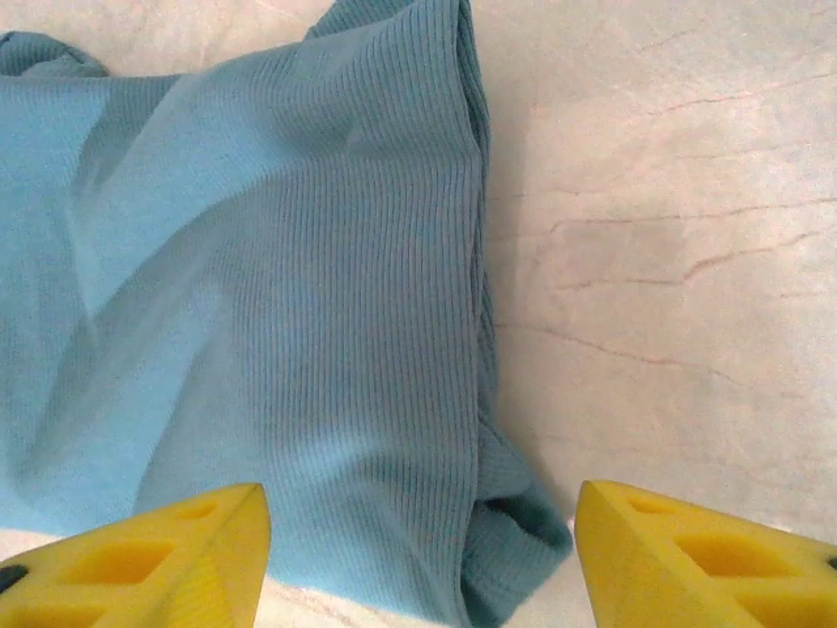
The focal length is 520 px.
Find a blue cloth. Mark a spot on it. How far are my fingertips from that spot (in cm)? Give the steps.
Where the fingertips would meet: pixel (420, 509), depth ≈ 9.3 cm
Blue cloth: pixel (245, 291), depth ≈ 13.9 cm
Ahead = object depth - fingertip depth = 13.9 - 9.3 = 4.6 cm
Right of the fingertips ≈ -4.7 cm
Down from the fingertips ≈ -4.2 cm
Straight-line distance = √(ahead² + right² + down²) = √(4.6² + (-4.7)² + (-4.2)²) = 7.8 cm
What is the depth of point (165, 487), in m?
0.16
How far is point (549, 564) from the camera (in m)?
0.13
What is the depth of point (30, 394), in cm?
18.9
